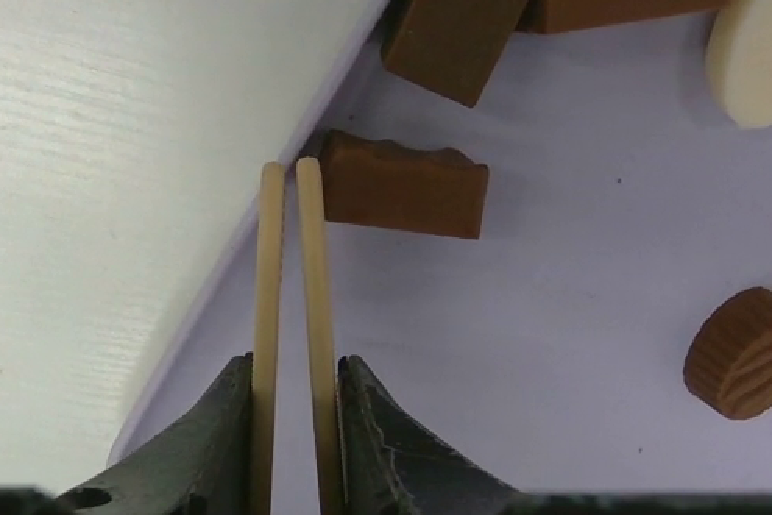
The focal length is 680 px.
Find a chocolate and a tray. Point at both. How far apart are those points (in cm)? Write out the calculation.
Chocolate: at (396, 188), depth ~ 14.0 cm
Tray: at (520, 330), depth ~ 18.2 cm
Offset in the image plane ~ 5.0 cm
Depth offset = 18.2 - 14.0 = 4.2 cm
Straight-line distance = sqrt(offset in the image plane**2 + depth offset**2) = sqrt(5.0**2 + 4.2**2) = 6.5 cm
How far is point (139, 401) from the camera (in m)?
0.18
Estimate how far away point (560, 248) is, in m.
0.17
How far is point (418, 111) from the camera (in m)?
0.15
